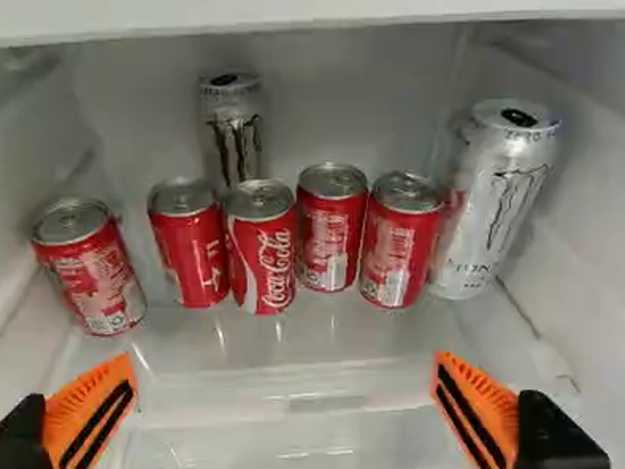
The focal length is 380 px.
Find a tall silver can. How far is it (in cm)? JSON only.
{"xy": [506, 137], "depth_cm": 24.2}
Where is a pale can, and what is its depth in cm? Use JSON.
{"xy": [76, 235], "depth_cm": 26.0}
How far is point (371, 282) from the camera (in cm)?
32.2
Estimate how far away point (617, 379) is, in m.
0.24
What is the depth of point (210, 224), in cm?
28.7
